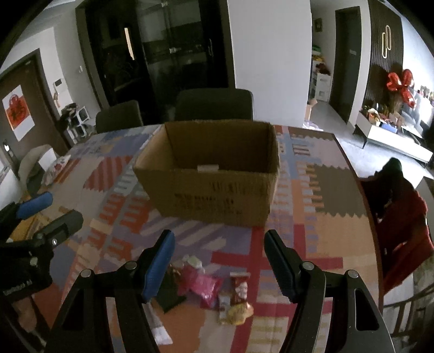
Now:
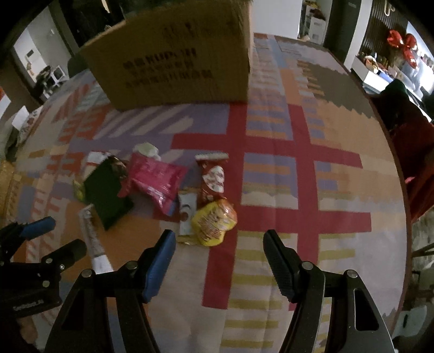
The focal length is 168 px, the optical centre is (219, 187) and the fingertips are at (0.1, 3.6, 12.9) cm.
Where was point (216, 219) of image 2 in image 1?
[242, 312]
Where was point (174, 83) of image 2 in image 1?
[213, 213]
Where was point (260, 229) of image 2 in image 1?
[265, 315]
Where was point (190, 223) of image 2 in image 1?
[225, 313]
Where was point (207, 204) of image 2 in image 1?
[237, 304]
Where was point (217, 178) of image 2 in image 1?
[243, 290]
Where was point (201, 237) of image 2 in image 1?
[232, 320]
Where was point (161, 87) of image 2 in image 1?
[202, 212]
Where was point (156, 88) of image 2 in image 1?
[198, 212]
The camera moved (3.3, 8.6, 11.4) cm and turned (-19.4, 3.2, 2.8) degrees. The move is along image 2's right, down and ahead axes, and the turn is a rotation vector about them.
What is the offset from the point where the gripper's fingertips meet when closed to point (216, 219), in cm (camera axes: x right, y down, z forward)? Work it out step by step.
Same point in image 1: (242, 312)
Lens distortion: too large to triangulate
Depth ~ 14.7 cm
Right of the camera = (x - centre x) * depth / focal length = (216 - 219) * 14.7 / 168 = -0.3 cm
Down from the camera = (y - centre y) * depth / focal length = (219 - 187) * 14.7 / 168 = 2.8 cm
Offset = (right, down, depth) - fingertips = (-0.3, 2.8, 14.7) - (0.1, 3.6, 12.9) = (-0.4, -0.8, 1.8) cm
Between the fingers? no
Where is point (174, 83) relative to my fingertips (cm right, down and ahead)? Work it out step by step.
Same point in image 1: (213, 213)
Lens distortion: too large to triangulate
Depth ~ 19.1 cm
Right of the camera ~ -6.2 cm
Down from the camera ~ -14.1 cm
Offset = (right, down, depth) - fingertips = (-6.2, -14.1, 19.1) - (0.1, 3.6, 12.9) = (-6.3, -17.7, 6.2) cm
Between the fingers? no
